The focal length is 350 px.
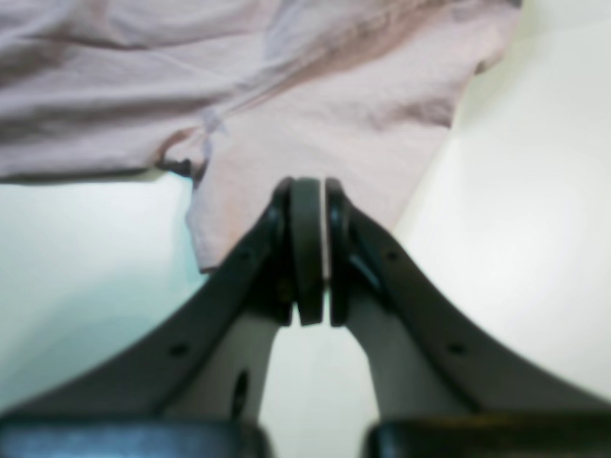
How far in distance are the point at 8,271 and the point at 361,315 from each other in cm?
16.4

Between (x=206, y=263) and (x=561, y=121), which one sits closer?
(x=206, y=263)

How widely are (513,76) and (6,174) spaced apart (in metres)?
0.30

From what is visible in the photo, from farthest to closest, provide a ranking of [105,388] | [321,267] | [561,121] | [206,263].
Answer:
[561,121], [206,263], [321,267], [105,388]

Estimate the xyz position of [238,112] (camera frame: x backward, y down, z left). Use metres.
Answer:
(-0.190, -0.063, 0.036)

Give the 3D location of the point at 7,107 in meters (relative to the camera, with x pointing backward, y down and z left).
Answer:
(-0.179, -0.061, 0.148)

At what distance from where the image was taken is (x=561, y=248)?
7.45 inches

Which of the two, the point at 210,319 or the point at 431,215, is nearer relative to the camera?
the point at 210,319

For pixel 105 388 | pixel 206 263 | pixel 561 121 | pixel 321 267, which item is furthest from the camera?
pixel 561 121

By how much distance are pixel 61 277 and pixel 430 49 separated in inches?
8.86

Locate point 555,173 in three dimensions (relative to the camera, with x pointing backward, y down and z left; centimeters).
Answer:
(-20.3, -3.3, -15.1)

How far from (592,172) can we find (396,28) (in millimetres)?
149

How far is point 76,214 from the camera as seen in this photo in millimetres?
172

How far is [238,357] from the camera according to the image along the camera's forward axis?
0.07 meters

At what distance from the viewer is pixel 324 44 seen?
0.19 m

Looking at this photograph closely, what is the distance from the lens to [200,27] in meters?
0.20

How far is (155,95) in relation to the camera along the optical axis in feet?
0.61

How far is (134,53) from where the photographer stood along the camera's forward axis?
0.19 m

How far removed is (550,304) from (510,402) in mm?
170

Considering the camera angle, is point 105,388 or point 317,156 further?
point 317,156

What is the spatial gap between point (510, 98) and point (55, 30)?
26.6cm

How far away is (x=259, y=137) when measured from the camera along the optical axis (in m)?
0.19

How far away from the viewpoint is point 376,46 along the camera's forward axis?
199 mm
